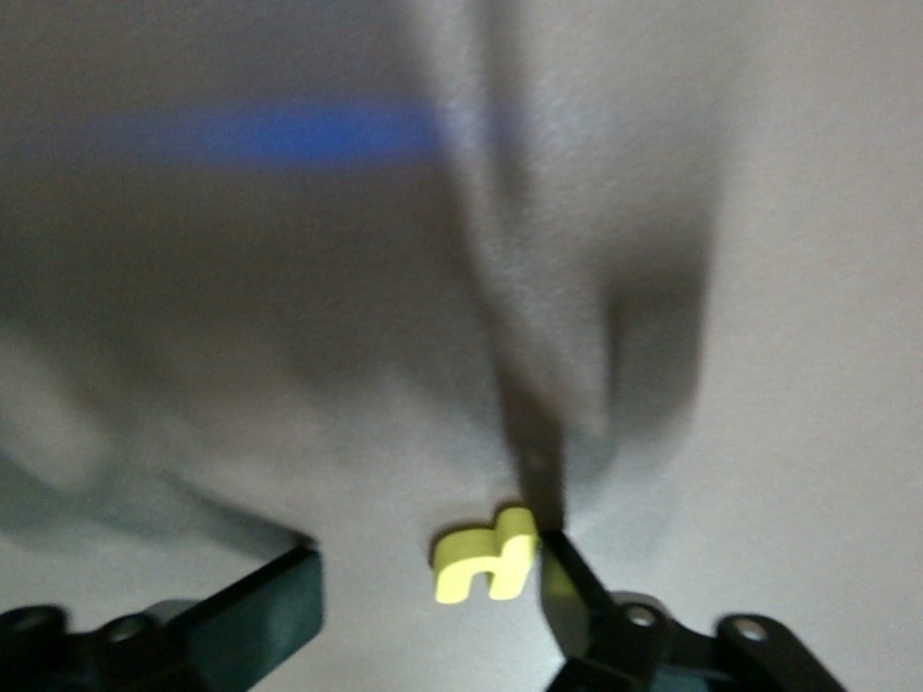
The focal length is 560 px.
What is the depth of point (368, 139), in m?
0.073
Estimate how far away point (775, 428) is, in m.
0.127
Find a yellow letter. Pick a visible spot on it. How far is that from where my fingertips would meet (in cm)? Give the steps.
Where the fingertips would meet: pixel (430, 563), depth: about 16.4 cm
Yellow letter: pixel (501, 551), depth: about 13.4 cm
Ahead = object depth - fingertip depth = 13.4 - 16.4 = -3.0 cm
Right of the fingertips: about 1.9 cm
Down from the fingertips: about -1.4 cm
Straight-line distance = sqrt(ahead^2 + right^2 + down^2) = sqrt((-3.0)^2 + 1.9^2 + (-1.4)^2) = 3.8 cm
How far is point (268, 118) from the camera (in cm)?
6.9
